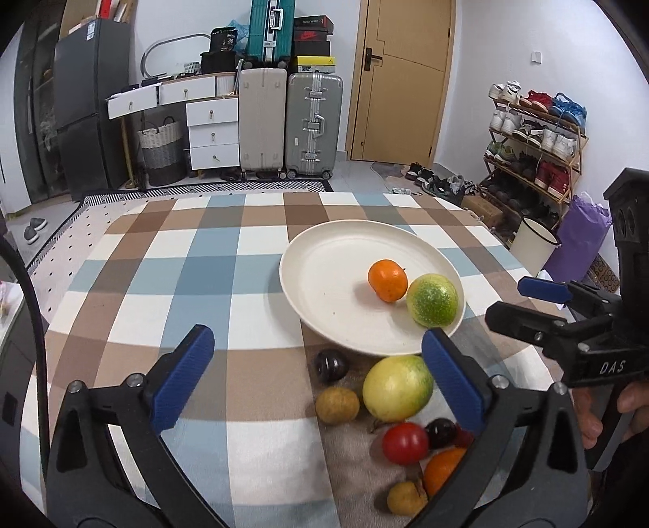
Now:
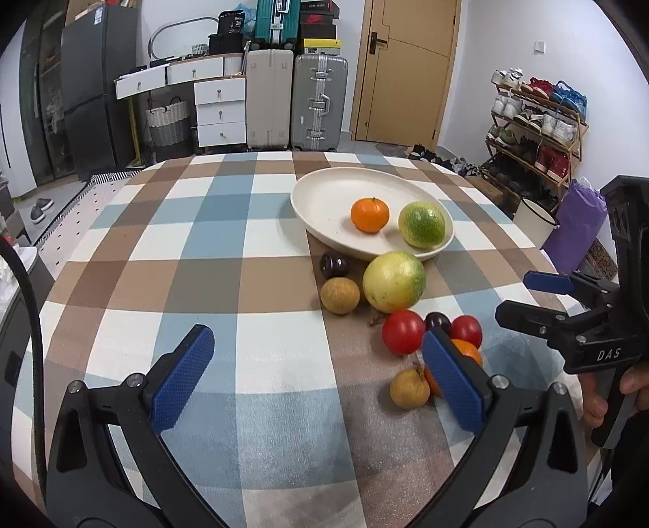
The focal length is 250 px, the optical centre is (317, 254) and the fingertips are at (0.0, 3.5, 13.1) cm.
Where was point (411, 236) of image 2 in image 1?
[420, 316]
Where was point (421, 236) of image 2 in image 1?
[431, 318]
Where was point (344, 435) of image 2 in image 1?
out of view
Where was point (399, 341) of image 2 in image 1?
[400, 454]
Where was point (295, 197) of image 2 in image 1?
[285, 270]
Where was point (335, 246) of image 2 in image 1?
[332, 340]
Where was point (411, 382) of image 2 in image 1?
[409, 500]
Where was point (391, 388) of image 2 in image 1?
[388, 500]
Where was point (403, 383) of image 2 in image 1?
[400, 499]
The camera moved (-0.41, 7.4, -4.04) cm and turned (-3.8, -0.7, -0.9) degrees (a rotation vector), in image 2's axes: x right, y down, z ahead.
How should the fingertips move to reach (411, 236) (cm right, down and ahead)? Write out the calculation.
Match in image 1: (420, 316)
Lens distortion: too large to triangulate
Depth by eye ≈ 28.9 cm
Right of the camera ≈ 11.4 cm
Down from the camera ≈ -2.2 cm
From the fingertips = (right, down, depth) - fingertips = (11.4, -2.2, 28.9) - (0.0, 3.5, 13.1) = (11.4, -5.7, 15.8) cm
Between the fingers? no
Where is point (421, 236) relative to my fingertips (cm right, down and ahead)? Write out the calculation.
Match in image 1: (431, 318)
Lens distortion: too large to triangulate
Depth by eye ≈ 28.0 cm
Right of the camera ≈ 12.4 cm
Down from the camera ≈ -2.2 cm
From the fingertips = (right, down, depth) - fingertips = (12.4, -2.2, 28.0) - (0.0, 3.5, 13.1) = (12.4, -5.7, 14.9) cm
Between the fingers? no
